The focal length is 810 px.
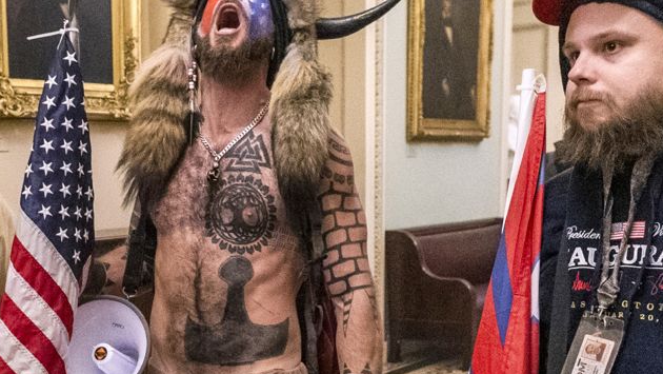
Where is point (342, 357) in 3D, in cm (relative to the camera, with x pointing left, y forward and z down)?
(-2, 202, 42)

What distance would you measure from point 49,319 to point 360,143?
550 cm

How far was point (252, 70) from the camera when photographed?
2.07 metres

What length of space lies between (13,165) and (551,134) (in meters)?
5.52

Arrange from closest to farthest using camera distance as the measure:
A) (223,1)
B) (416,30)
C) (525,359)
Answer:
(525,359) < (223,1) < (416,30)

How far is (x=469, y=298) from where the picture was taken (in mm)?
6966

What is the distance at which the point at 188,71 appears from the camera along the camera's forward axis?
82.6 inches

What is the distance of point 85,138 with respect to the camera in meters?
2.22

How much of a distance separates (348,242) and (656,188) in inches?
27.5

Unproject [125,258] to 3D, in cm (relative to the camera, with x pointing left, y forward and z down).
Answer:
(56, 216, 19)

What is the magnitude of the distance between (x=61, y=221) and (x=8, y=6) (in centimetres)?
252

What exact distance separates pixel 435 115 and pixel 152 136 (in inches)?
249

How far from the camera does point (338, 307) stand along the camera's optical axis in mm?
2032

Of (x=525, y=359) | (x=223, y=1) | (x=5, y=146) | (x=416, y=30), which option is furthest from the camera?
(x=416, y=30)

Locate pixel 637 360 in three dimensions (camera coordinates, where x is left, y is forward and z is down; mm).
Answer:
(-558, 1568, 321)

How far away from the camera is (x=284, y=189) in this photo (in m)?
1.98

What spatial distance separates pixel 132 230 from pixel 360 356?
681 mm

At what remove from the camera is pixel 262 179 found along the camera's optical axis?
6.61 ft

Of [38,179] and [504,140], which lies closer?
[38,179]

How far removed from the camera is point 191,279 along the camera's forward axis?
6.57 feet

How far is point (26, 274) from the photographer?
206 centimetres

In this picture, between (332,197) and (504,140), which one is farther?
(504,140)

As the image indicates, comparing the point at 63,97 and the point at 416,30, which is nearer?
the point at 63,97
